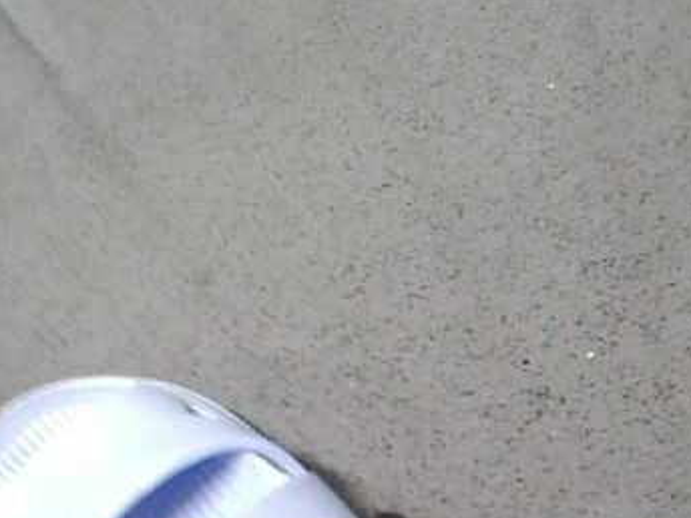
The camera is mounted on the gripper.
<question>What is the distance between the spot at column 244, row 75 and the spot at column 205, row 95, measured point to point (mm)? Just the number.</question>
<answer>26</answer>
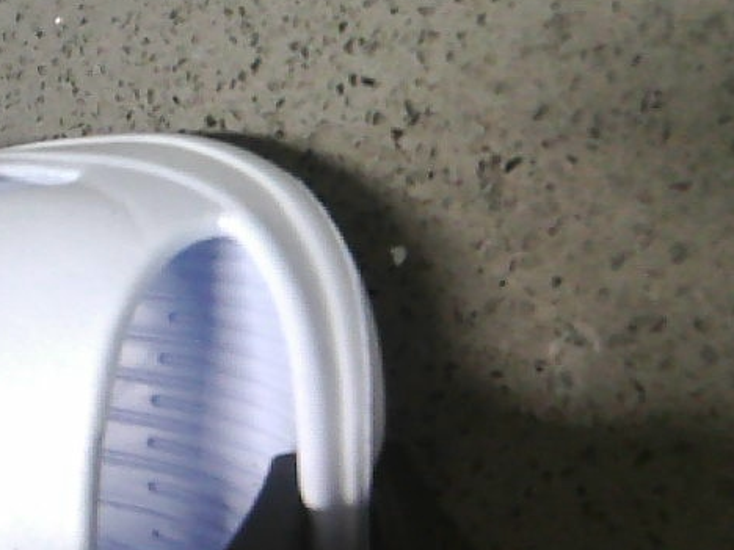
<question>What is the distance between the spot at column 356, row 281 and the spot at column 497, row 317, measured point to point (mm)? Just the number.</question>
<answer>32</answer>
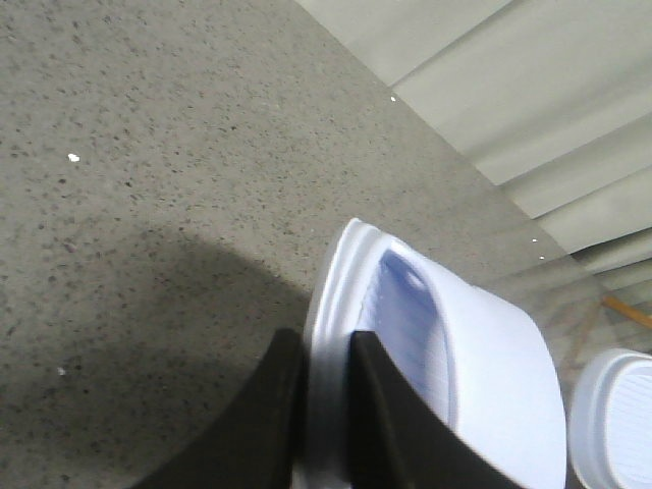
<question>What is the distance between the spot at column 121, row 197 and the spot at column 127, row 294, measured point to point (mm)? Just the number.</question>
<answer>45</answer>
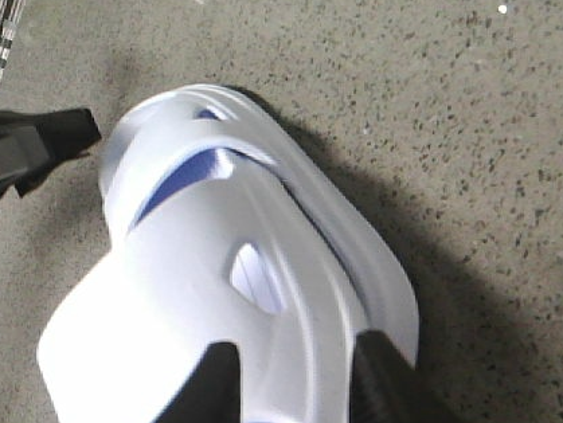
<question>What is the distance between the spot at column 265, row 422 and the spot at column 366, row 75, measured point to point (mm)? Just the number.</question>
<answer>158</answer>
